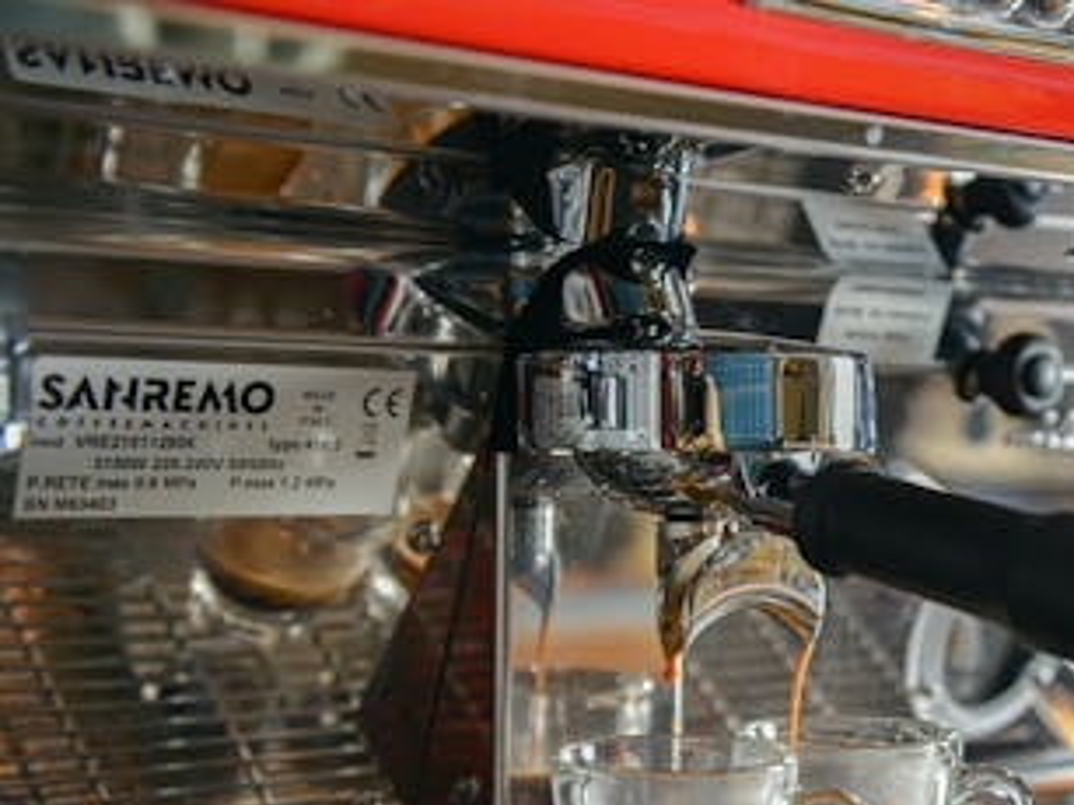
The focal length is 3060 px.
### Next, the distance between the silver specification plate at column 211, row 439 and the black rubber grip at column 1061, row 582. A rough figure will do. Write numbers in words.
ten inches

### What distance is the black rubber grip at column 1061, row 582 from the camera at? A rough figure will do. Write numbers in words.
twenty-eight inches

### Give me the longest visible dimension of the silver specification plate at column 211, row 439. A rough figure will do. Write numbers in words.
four inches

